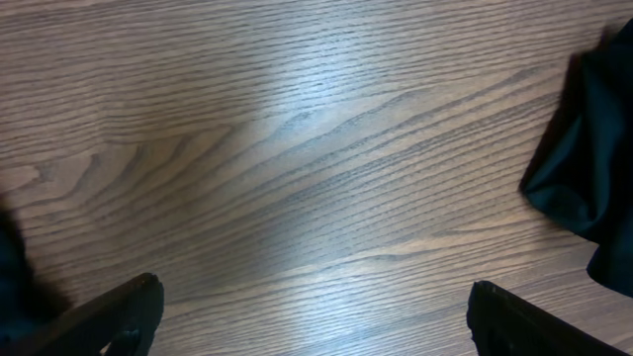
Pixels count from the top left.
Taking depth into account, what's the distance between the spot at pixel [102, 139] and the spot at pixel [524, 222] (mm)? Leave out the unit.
342
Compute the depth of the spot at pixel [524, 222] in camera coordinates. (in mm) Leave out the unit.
282
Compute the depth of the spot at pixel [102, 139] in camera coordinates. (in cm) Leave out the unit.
21.5
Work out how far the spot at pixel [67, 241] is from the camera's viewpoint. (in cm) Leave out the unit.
22.4
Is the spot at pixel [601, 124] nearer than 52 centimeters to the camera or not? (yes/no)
Yes
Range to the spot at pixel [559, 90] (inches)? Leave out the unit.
10.3
